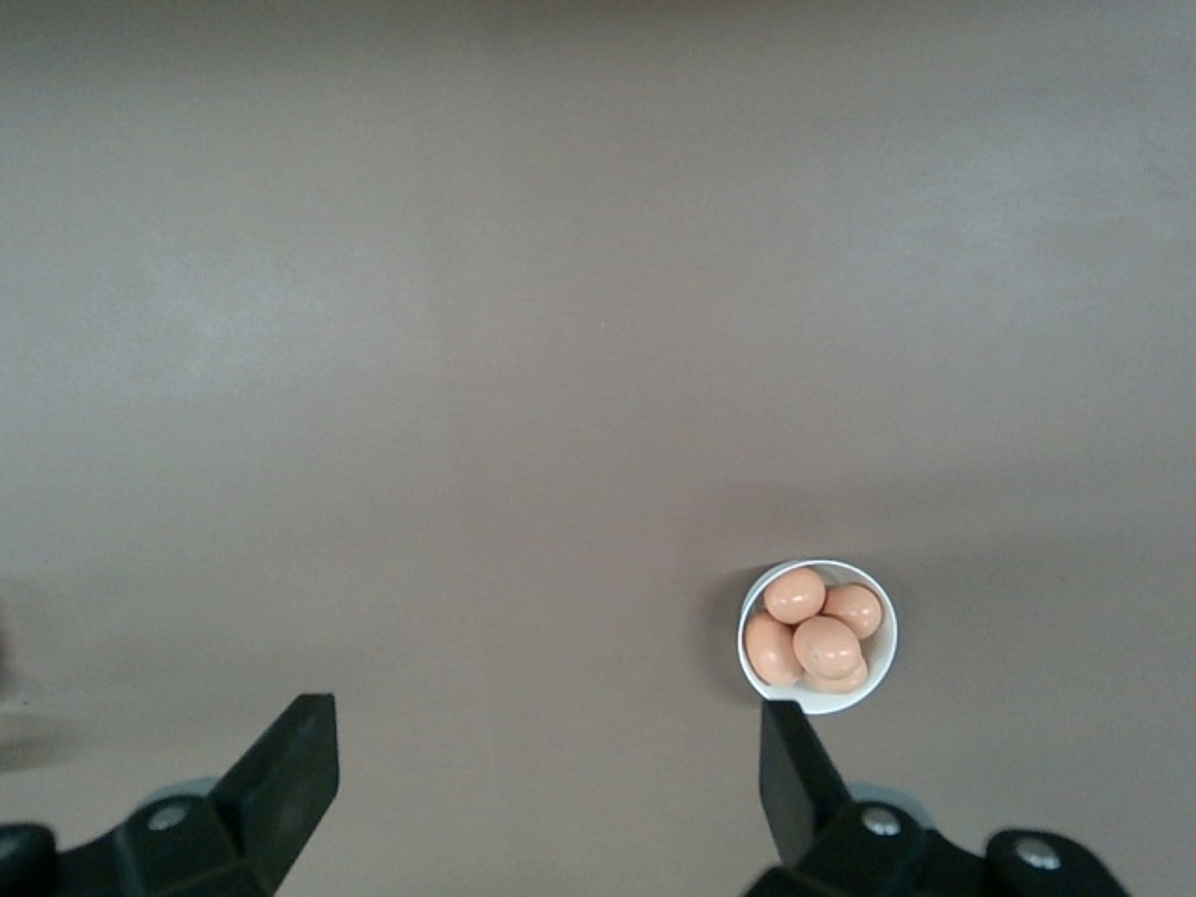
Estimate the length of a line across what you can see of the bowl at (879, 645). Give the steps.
True span ≈ 11.5 cm
Opposite edges: (817, 559), (817, 712)
Span in pixels = 712 − 559 = 153 px
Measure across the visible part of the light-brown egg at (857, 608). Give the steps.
True span ≈ 4.3 cm
Opposite edges: (829, 588), (879, 624)
Span in pixels = √((879 − 829)² + (624 − 588)²) = 62 px
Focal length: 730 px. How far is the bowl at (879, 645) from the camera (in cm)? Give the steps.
Distance = focal length × true span ÷ span in pixels = 730 × 11.5 ÷ 153 = 54.9 cm
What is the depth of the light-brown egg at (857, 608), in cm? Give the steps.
Distance = focal length × true span ÷ span in pixels = 730 × 4.3 ÷ 62 = 50.6 cm
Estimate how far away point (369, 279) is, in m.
0.542
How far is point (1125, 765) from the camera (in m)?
0.596
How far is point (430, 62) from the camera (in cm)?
52.5
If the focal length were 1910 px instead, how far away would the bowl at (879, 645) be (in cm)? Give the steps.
Distance = focal length × true span ÷ span in pixels = 1910 × 11.5 ÷ 153 = 143.6 cm
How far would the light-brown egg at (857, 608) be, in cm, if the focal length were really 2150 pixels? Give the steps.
Distance = focal length × true span ÷ span in pixels = 2150 × 4.3 ÷ 62 = 149.1 cm
